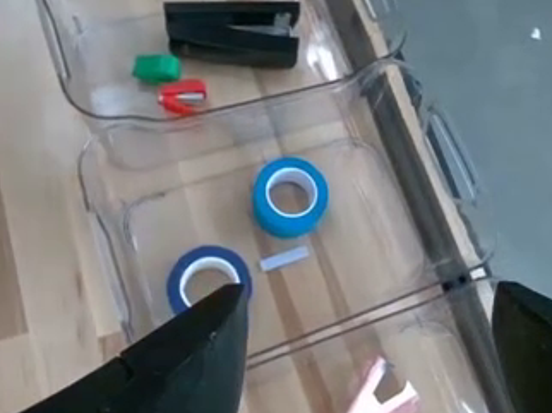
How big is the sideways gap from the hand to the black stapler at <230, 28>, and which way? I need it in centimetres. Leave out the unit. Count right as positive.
-9.6
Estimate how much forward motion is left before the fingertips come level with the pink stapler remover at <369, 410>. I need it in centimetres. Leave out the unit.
24.5
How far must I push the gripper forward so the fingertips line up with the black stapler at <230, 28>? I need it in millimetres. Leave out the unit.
415
